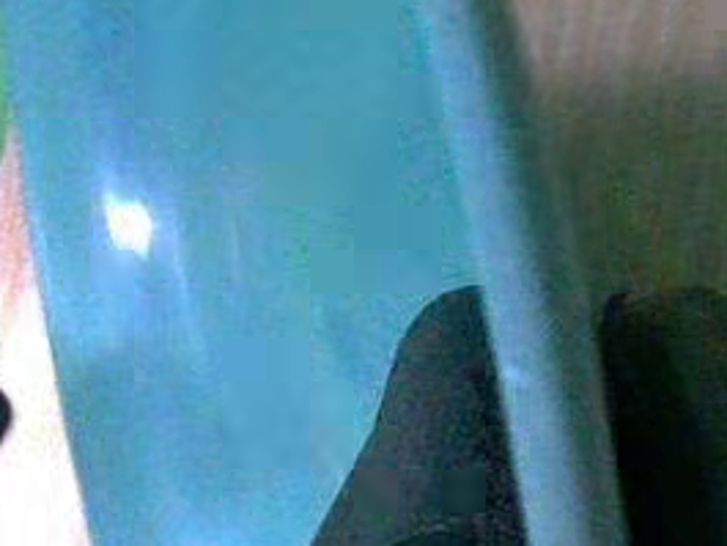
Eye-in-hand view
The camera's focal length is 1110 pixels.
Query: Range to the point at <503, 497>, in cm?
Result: 6.2
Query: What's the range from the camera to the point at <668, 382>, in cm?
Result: 7.2
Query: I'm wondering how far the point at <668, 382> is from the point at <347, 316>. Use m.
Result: 0.090
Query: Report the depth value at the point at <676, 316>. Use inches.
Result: 3.1
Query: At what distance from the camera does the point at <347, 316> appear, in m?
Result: 0.159
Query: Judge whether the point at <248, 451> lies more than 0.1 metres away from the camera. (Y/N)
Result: Y
